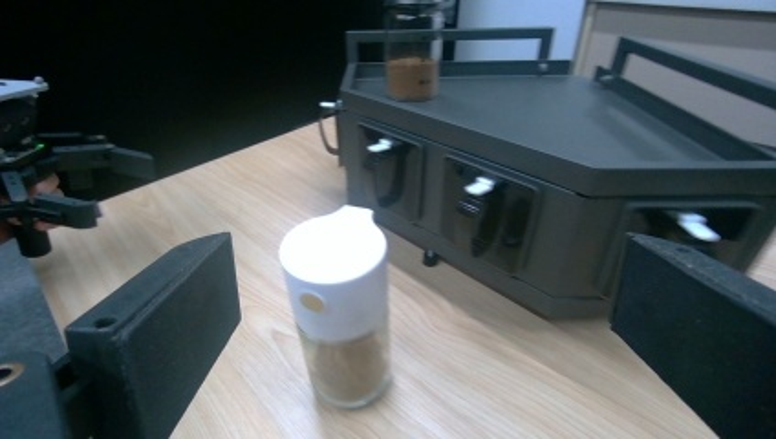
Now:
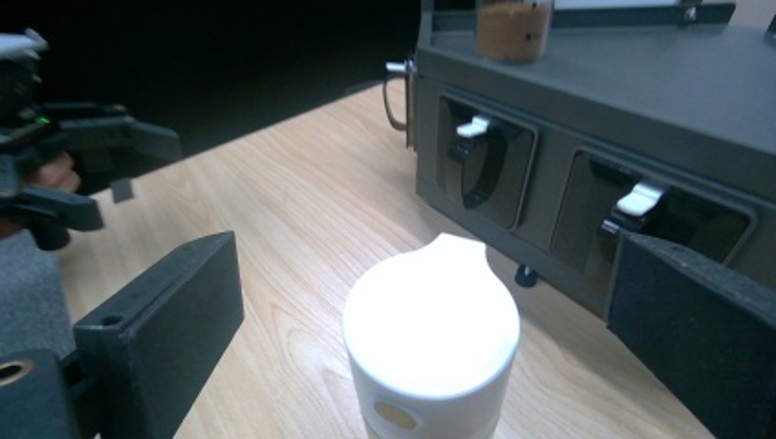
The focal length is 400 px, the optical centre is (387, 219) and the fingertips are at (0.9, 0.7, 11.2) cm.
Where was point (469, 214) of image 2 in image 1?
[384, 213]
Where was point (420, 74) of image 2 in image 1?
[343, 108]
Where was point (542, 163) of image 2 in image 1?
[428, 170]
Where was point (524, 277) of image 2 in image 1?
[428, 259]
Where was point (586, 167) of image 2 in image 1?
[452, 168]
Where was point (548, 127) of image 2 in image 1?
[428, 143]
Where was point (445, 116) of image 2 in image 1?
[362, 139]
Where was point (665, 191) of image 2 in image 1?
[497, 180]
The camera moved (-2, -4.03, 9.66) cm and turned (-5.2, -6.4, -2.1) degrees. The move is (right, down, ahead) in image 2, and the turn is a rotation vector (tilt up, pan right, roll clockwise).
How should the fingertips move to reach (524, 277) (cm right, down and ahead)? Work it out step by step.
In image 1: (428, 259)
Lens distortion: small
With the camera's turn undone = (428, 259) rotated by (5.2, 6.4, 2.1) degrees = (473, 225)
Disparity in y = 225 − 277 = -52 px
Pixels from centre = 225 − 219 = 6 px
Depth = (focal length × move down − pixels from centre × move ahead) ÷ disparity = (400 × (-4.03) − 6 × 9.66) ÷ (-52) = (-1612 − 57.96) ÷ (-52) = -1669.96 ÷ (-52) = 32.1 cm
Right of the camera = (x − centre x) × depth ÷ focal length = (524 − 387) × 32.1 ÷ 400 = 11.0 cm
Down from the camera = (y − centre y) × depth ÷ focal length = (277 − 219) × 32.1 ÷ 400 = 4.7 cm
Offset = (right, down, depth) − fingertips = (11.0, 4.7, 32.1) − (0.9, 0.7, 11.2) = (10.1, 4.0, 20.9) cm
Between the fingers? no
